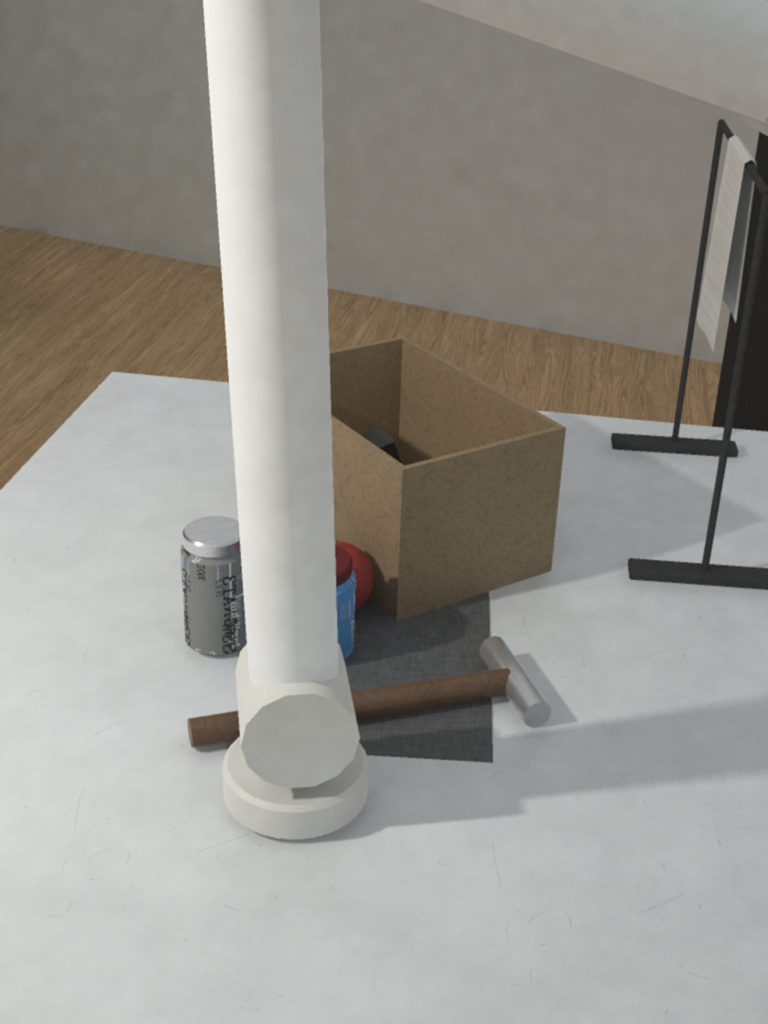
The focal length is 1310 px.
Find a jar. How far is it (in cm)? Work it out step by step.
Location: (213, 586)
Edge pixels: (207, 516), (217, 656)
Size in pixels = √((217 - 207)² + (656 - 516)²) = 140 px
Real size ≈ 13.4 cm
Distance from the camera = focal length × real size / size in pixels = 1310 × 13.4 / 140 = 125.4 cm
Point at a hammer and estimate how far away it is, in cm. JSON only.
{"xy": [418, 696], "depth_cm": 117.0}
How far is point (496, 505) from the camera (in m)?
1.324
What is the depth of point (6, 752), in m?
1.117
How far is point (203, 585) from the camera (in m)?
1.210
